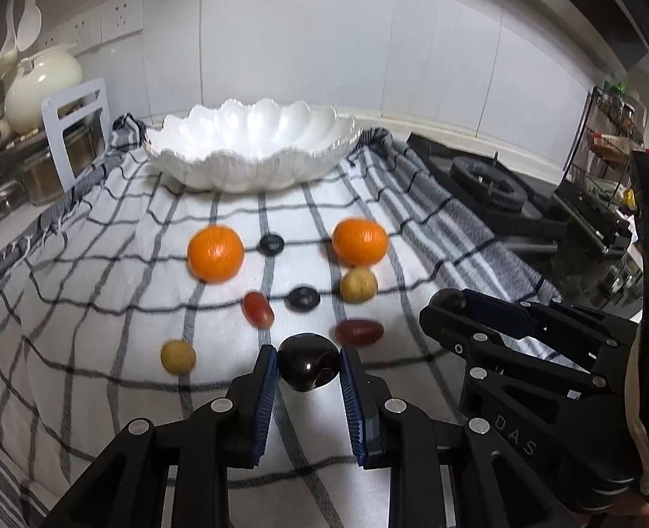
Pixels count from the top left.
Give me the range from the camera to the surface at <134, 220>. Use a full sentence.
Answer: The camera sees the surface at <134, 220> at a depth of 259 millimeters.
Estimate the camera's range to the surface at <145, 310>. Use a full sentence.
Answer: The surface at <145, 310> sits 178 millimeters from the camera.
what depth is the surface at <530, 262> at
Use a full sentence.
Answer: The surface at <530, 262> lies at roughly 278 millimeters from the camera.
how far away is the surface at <176, 300> from the surface at <104, 213>
Use a full sentence.
Answer: Measured point to point, the surface at <104, 213> and the surface at <176, 300> are 195 millimeters apart.
How far is the surface at <284, 274> away from the surface at <134, 220>? Use a full sentence.
Answer: Measured in 3D, the distance from the surface at <284, 274> to the surface at <134, 220> is 191 millimeters.
How far are the surface at <396, 160> and the surface at <530, 262> from each other? Use a full sentence.
Answer: The actual distance between the surface at <396, 160> and the surface at <530, 262> is close to 223 millimeters.
please estimate depth for the surface at <104, 213>
Use a full sentence.
Answer: Along the camera's viewing axis, the surface at <104, 213> is 262 millimeters out.
